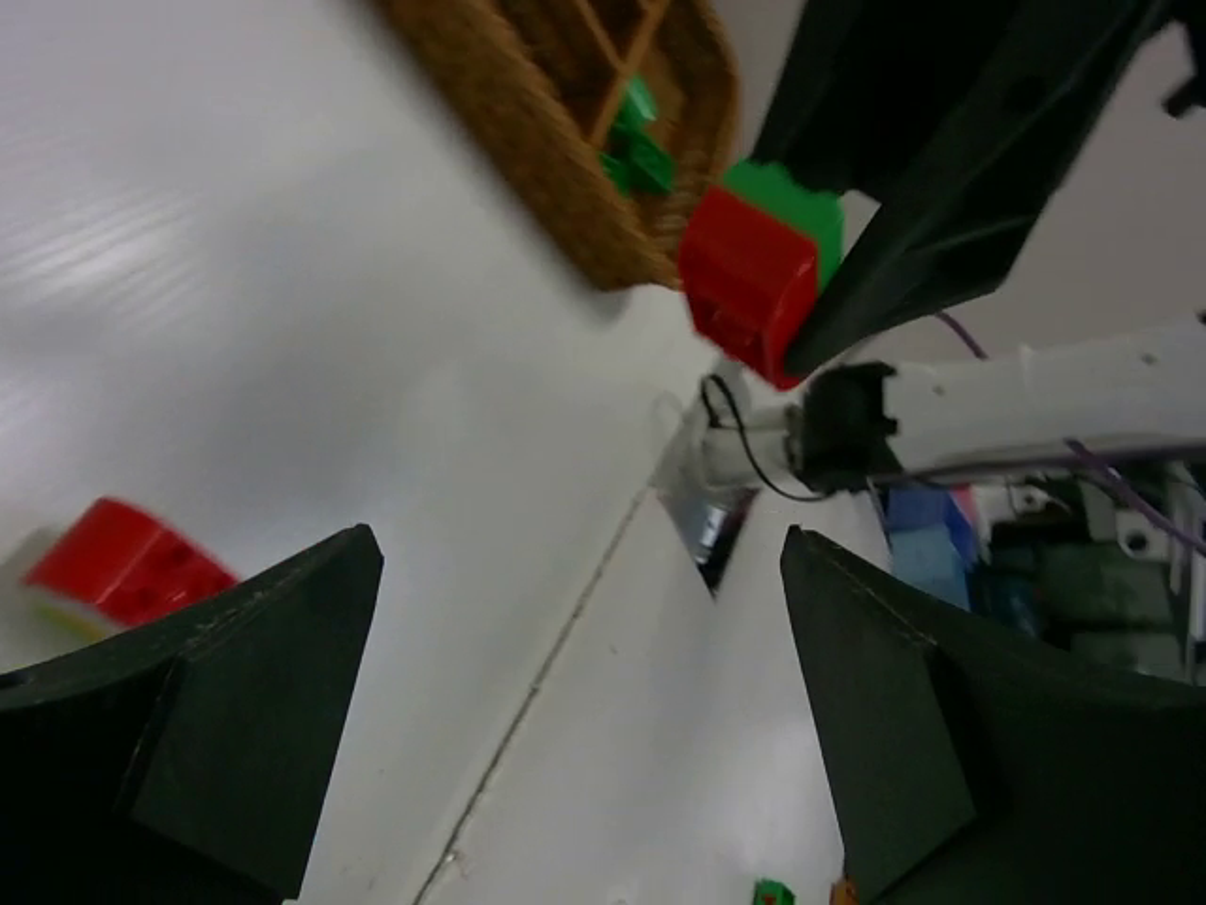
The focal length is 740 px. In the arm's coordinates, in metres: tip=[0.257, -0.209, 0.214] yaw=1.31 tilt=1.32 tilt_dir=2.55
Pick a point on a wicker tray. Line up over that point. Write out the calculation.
Wicker tray: at (534, 74)
Where the gripper would land: (146, 606)
Error right in the picture ≈ 0.124 m
Error up in the picture ≈ 0.295 m
Picture right, in the arm's axes = (cos(yaw), sin(yaw)) = (cos(1.31), sin(1.31)) = (0.258, 0.966)
Picture up, in the arm's axes = (-sin(yaw), cos(yaw)) = (-0.966, 0.258)
Move = error right × picture right + error up × picture up = 0.124 × (0.258, 0.966) + 0.295 × (-0.966, 0.258) = (-0.253, 0.196) m
New position = tip + move = (0.257, -0.209) + (-0.253, 0.196) = (0.004, -0.013) m
Distance to move = √((-0.253)² + 0.196²) = 0.320 m
Already lined up (within 0.02 m)? 0.320 ≥ 0.02, so no
